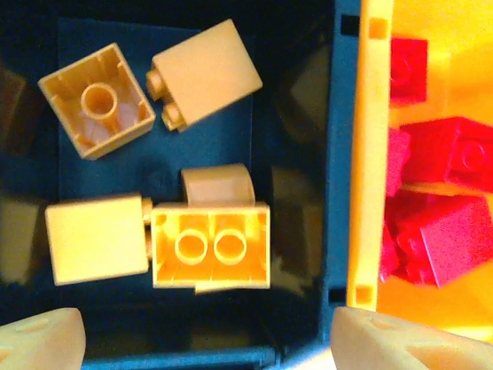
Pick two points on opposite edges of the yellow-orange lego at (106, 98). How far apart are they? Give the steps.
Real span: about 3.2 cm
Endpoints: (61, 123), (137, 82)
Apparent span = sqrt((137 - 61)^2 + (123 - 82)^2) = 86 px
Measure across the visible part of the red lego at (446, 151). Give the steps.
Real span: about 3.0 cm
Endpoints: (446, 119), (446, 181)
Apparent span = 181 - 119 = 62 px
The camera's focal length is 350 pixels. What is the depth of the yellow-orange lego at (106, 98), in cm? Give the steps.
Distance from the camera = focal length * real span / apparent span = 350 * 3.2 / 86 = 13.0 cm
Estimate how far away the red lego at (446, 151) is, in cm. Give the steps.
Distance from the camera = focal length * real span / apparent span = 350 * 3.0 / 62 = 16.9 cm
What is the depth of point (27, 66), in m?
0.12
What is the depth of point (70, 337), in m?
0.08
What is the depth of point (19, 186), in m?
0.12
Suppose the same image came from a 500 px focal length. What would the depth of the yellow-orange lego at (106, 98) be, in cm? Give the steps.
Distance from the camera = focal length * real span / apparent span = 500 * 3.2 / 86 = 18.6 cm
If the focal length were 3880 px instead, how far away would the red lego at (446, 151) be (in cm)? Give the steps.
Distance from the camera = focal length * real span / apparent span = 3880 * 3.0 / 62 = 187.7 cm
